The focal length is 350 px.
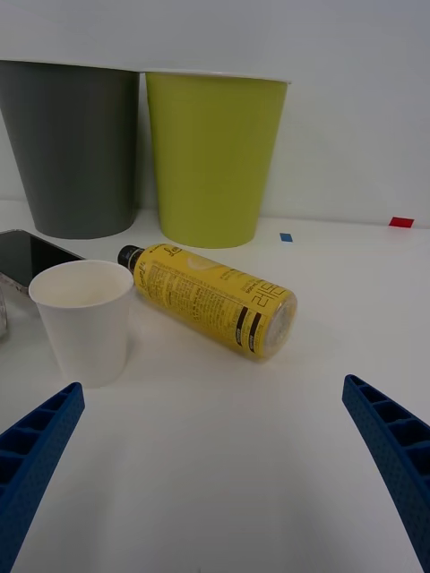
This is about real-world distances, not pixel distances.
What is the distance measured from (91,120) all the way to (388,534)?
1.641 ft

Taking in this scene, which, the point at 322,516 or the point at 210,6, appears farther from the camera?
the point at 210,6

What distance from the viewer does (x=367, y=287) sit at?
459mm

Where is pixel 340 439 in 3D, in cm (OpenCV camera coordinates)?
(9.2, 11.0, 25.3)

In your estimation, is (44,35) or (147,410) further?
(44,35)

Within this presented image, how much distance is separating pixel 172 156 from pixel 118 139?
82 millimetres

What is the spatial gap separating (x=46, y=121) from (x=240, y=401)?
1.325ft

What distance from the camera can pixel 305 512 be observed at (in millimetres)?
207

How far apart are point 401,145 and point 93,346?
2.054 feet

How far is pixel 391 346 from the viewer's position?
353mm

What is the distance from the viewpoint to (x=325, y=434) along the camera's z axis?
0.838 feet

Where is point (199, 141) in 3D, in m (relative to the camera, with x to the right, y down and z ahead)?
(-0.018, -0.187, 0.447)

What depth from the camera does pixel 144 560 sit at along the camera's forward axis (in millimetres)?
180

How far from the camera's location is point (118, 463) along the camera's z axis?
0.225 m

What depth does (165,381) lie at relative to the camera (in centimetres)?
29.0

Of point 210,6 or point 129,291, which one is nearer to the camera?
point 129,291

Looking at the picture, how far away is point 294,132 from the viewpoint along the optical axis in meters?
0.606

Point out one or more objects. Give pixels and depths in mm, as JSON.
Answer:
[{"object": "upright paper cup", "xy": [83, 318], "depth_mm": 234}, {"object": "yellow bottle", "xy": [210, 300], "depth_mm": 312}]
